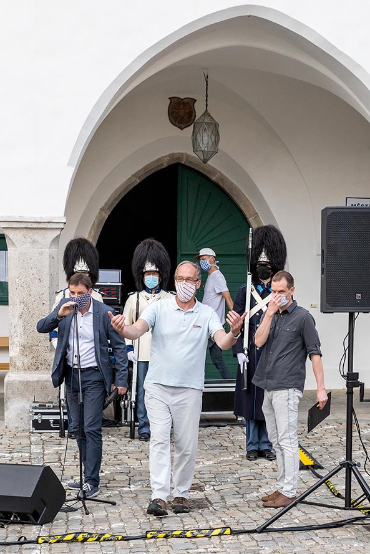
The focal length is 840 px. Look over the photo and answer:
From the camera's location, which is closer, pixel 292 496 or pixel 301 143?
pixel 292 496

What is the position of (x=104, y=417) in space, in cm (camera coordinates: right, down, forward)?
(-84, 146, 874)

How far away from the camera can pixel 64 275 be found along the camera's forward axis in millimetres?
10837

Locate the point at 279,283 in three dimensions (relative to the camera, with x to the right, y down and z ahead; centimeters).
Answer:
(63, 4, 558)

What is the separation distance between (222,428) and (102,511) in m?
2.93

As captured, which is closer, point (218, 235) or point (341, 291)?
point (341, 291)

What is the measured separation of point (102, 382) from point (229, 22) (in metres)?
4.28

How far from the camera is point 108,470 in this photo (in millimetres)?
6813

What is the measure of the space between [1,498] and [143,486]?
1543 mm

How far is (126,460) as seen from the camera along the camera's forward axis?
7.15 metres

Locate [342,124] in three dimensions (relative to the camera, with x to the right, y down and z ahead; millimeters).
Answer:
(2068, -1995, 11022)

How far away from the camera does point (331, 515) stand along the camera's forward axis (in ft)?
18.3

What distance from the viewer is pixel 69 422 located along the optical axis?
7223mm

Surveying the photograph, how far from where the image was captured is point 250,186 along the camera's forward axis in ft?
37.5

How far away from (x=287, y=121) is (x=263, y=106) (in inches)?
14.9

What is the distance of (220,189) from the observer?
11.6 m

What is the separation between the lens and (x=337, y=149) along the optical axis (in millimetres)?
11085

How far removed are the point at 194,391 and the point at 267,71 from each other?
5.47m

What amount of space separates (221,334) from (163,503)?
46.8 inches

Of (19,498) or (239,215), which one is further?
(239,215)

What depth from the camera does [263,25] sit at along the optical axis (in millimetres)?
8522
